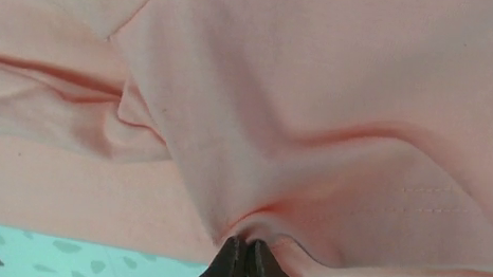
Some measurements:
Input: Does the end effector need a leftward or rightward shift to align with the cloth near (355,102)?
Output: Right.
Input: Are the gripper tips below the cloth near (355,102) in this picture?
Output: Yes.
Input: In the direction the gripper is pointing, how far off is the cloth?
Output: 2.7 cm.
